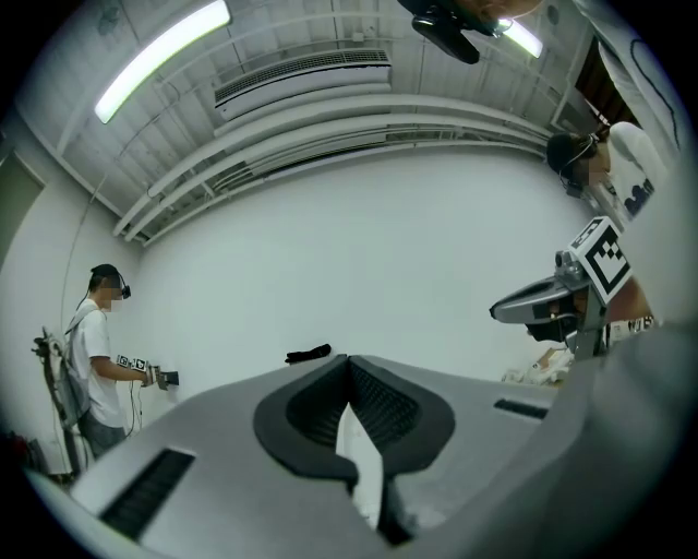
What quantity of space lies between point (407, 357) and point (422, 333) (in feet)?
0.46

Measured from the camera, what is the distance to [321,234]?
3.463 feet

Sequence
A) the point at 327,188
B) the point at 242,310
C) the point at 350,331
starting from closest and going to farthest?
the point at 350,331 → the point at 242,310 → the point at 327,188

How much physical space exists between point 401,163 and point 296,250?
1240mm

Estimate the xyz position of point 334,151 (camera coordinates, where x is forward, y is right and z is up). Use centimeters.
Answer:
(133.8, -13.6, 118.4)

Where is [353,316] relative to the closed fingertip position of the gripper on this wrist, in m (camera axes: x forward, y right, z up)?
(0.717, 0.019, -0.150)

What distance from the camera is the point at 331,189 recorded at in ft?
4.05

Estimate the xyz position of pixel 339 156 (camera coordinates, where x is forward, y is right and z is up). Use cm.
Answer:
(127.3, -7.9, 106.1)

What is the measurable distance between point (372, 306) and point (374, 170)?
3.838ft

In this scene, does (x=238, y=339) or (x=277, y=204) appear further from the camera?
(x=277, y=204)

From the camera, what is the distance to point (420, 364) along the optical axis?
2.289 ft

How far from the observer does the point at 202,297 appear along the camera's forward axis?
96.5cm

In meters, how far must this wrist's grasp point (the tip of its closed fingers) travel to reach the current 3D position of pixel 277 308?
0.88

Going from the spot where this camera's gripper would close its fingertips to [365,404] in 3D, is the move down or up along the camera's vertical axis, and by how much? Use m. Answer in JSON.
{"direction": "down", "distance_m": 0.024}

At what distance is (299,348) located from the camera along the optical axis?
785mm

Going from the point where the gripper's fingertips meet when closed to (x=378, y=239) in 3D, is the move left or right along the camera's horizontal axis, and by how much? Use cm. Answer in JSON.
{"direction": "right", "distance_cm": 17.9}

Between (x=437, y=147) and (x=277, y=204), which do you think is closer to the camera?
(x=277, y=204)

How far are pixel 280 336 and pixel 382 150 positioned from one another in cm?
169.7

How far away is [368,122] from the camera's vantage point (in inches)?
41.43

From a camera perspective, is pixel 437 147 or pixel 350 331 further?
pixel 437 147

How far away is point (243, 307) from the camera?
90.4cm

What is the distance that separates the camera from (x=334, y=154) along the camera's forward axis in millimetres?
1327

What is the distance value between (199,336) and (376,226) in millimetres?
1412

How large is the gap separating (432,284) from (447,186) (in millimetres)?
923

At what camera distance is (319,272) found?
3.100ft

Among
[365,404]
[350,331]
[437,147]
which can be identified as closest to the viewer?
[365,404]

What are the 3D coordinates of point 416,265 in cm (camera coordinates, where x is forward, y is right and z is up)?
(90.2, 38.5, 6.0)
